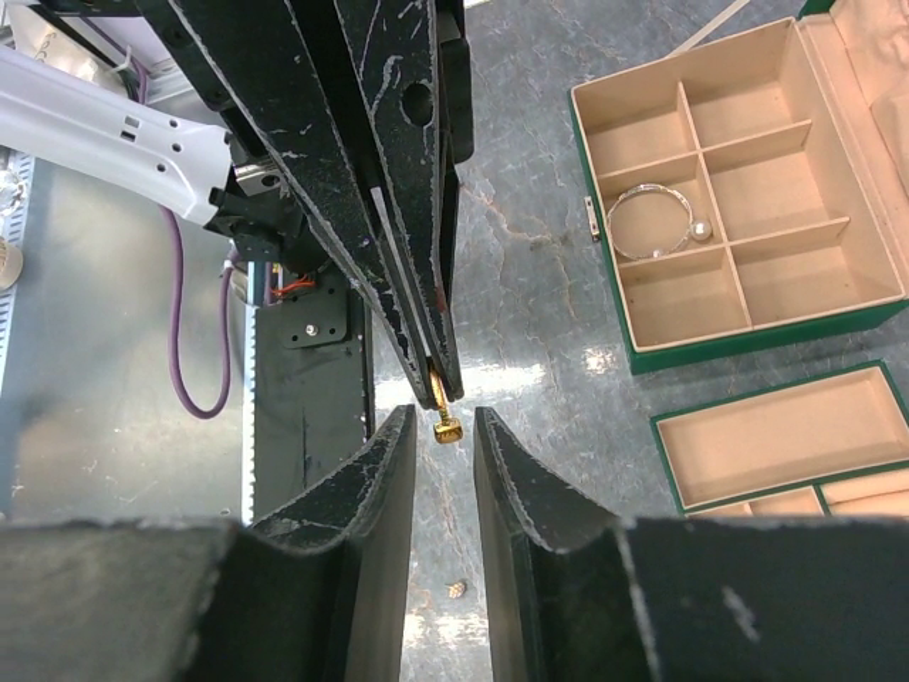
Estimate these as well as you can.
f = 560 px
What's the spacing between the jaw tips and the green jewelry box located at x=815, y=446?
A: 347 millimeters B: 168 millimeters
A: 347 millimeters
